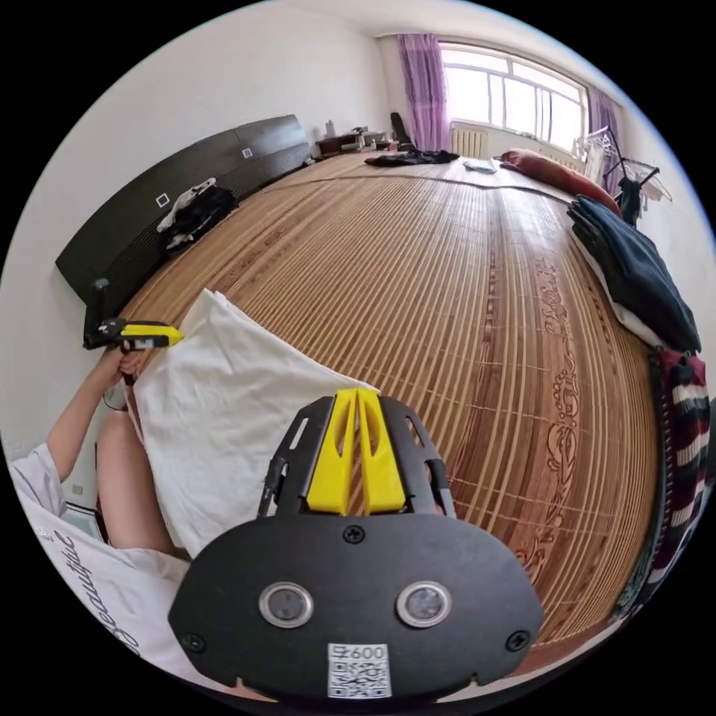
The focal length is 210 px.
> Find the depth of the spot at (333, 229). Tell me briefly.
Depth: 542 millimetres.
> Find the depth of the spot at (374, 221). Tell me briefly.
Depth: 528 millimetres.
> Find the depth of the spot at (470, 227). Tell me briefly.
Depth: 449 millimetres.
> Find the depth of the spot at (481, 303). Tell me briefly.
Depth: 324 millimetres.
